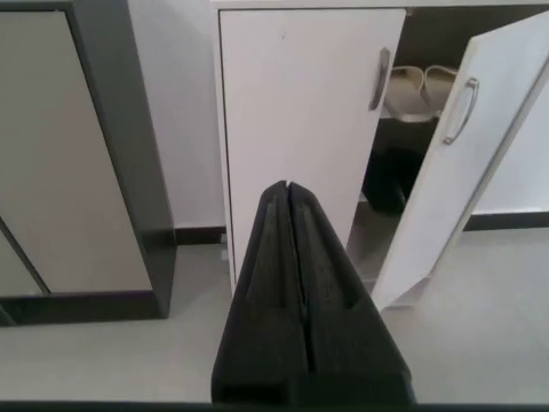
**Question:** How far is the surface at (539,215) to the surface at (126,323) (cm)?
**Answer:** 138.5

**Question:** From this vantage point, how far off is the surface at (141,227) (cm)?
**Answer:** 80.0

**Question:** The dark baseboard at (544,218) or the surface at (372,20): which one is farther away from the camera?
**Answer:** dark baseboard at (544,218)

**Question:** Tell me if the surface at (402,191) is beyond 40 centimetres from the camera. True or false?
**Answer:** true

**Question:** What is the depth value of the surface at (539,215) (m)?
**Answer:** 1.312

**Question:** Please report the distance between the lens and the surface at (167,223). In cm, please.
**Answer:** 108.3

